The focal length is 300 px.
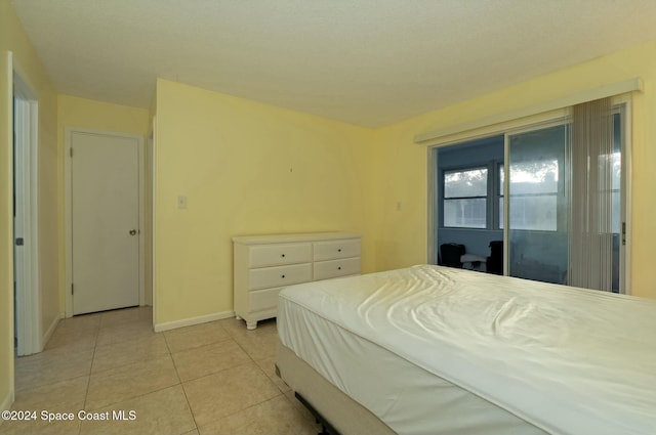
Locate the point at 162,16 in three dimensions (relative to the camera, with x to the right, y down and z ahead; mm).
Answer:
(-1076, -1306, 1953)

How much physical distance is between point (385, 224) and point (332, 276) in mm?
1346

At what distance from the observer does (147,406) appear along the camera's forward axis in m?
1.71

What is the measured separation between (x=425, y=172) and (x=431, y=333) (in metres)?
3.02

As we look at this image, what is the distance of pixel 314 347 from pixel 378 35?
2091 millimetres

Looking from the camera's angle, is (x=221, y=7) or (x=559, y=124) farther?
(x=559, y=124)

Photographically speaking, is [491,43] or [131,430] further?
[491,43]

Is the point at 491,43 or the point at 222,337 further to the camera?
the point at 222,337

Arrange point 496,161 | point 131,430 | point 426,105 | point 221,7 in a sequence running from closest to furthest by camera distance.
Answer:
point 131,430, point 221,7, point 426,105, point 496,161

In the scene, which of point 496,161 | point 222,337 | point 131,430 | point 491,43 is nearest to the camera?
point 131,430

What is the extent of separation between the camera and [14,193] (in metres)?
2.24

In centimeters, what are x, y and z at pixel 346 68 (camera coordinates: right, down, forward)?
(17, -131, 262)

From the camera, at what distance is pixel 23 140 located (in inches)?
87.9

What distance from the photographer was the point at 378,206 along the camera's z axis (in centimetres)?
448

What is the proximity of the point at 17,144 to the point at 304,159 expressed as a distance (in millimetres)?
2564

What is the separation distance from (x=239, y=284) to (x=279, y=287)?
16.2 inches

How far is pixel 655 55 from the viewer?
2.24 m

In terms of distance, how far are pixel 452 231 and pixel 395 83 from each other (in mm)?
3831

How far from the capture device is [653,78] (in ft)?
7.39

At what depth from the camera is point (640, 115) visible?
7.59ft

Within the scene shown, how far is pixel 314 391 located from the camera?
4.72 feet

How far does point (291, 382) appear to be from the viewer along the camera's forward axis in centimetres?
163

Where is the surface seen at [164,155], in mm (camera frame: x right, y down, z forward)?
(-1542, -590, 2834)
